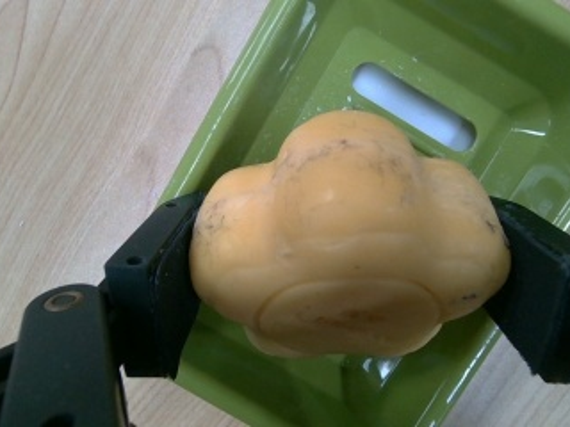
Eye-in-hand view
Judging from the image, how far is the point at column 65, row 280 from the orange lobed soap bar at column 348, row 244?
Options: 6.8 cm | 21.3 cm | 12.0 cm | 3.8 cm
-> 12.0 cm
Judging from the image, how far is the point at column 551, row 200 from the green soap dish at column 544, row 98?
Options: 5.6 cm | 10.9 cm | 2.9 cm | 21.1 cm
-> 2.9 cm
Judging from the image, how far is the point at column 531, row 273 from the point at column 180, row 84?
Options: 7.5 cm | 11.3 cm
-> 11.3 cm
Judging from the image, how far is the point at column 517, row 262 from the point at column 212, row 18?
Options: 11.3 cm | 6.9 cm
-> 11.3 cm
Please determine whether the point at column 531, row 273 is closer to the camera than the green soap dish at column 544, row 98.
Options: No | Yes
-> Yes
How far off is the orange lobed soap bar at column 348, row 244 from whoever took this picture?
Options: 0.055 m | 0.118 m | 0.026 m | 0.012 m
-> 0.055 m
